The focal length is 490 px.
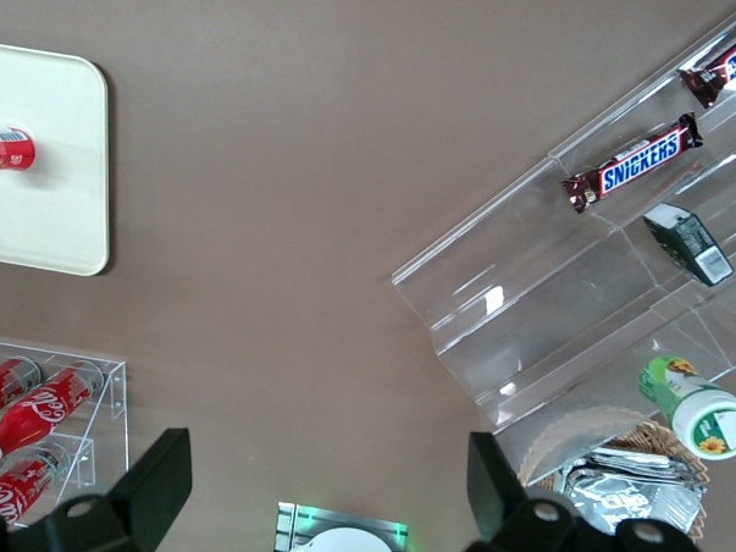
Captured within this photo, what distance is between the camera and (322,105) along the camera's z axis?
54.4 cm

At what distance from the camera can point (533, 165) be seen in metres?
0.549

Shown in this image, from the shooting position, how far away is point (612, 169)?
0.491 m

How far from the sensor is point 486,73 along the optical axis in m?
0.523

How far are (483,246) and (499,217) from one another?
3.8 cm

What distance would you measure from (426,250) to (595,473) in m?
0.340

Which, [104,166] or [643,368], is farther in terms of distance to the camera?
[104,166]

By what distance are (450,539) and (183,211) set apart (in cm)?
60.3

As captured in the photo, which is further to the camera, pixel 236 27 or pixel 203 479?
pixel 203 479

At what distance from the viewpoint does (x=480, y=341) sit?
24.26 inches

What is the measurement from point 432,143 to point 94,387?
0.560m

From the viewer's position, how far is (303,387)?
0.664 metres

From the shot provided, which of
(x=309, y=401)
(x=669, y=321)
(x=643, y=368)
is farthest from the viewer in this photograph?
(x=309, y=401)

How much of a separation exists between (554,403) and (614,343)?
0.104 metres

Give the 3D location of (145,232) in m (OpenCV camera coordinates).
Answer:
(-0.279, -0.055, 0.610)

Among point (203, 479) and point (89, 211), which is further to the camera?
point (203, 479)

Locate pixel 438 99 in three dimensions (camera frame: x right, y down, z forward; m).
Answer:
(0.079, -0.196, 0.534)

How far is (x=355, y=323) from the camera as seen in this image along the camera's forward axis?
626 mm

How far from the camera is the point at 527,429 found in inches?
23.36

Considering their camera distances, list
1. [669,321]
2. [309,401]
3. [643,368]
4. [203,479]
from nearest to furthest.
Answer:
[643,368] < [669,321] < [309,401] < [203,479]

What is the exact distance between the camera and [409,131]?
0.546m

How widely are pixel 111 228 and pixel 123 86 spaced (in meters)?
0.174

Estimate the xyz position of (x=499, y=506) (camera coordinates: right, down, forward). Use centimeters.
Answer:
(2.9, 5.1, 10.8)
